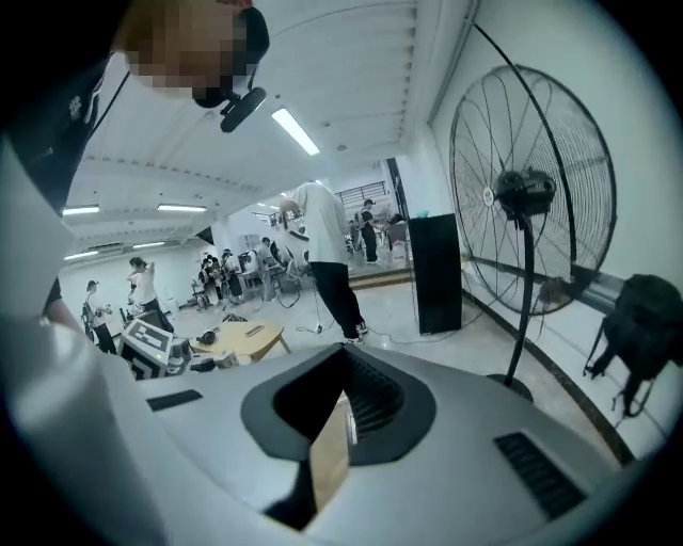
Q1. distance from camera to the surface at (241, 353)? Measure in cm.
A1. 94.4 cm.

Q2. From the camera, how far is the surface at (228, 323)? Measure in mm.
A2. 1486 mm.

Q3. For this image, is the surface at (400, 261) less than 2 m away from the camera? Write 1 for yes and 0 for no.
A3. 0

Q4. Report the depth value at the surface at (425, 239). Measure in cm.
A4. 127.0 cm.

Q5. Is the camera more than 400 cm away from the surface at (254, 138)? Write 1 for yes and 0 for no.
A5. 0

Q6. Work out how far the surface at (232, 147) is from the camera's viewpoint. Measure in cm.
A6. 201.9 cm.

